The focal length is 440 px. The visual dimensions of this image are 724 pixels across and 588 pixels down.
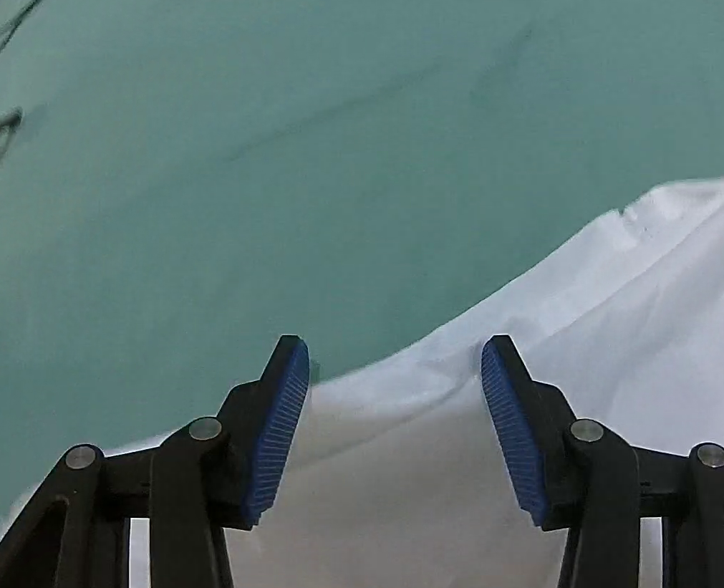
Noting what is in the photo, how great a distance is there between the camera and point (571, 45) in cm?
17.0

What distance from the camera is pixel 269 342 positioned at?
150 millimetres

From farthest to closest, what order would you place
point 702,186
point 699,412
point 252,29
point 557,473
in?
point 252,29 → point 702,186 → point 699,412 → point 557,473

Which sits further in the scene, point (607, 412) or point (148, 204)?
point (148, 204)

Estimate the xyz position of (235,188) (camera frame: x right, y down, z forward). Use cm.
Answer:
(-5.3, -4.2, 17.4)

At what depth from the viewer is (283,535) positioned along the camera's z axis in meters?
0.124

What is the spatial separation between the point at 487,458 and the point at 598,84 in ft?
0.529

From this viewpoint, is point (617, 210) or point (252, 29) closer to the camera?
point (617, 210)

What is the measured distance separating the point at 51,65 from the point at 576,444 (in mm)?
399

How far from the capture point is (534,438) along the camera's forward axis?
80 millimetres

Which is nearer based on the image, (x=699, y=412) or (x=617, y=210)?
(x=699, y=412)

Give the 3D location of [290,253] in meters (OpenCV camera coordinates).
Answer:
(-0.026, -0.014, 0.159)

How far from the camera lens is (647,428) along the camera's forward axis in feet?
0.362

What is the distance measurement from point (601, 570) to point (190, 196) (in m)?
0.186

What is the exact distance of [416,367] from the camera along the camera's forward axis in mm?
131

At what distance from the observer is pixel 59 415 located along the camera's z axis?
0.155 metres

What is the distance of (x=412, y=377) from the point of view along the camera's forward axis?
131mm

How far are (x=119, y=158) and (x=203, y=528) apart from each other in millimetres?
197

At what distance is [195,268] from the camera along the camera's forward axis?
6.49 inches

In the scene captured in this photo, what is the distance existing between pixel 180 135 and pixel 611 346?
0.662 feet

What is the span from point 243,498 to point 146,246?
136 mm

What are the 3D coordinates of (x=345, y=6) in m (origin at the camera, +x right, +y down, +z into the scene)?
(-0.011, -0.154, 0.204)

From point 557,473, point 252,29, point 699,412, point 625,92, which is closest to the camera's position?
point 557,473
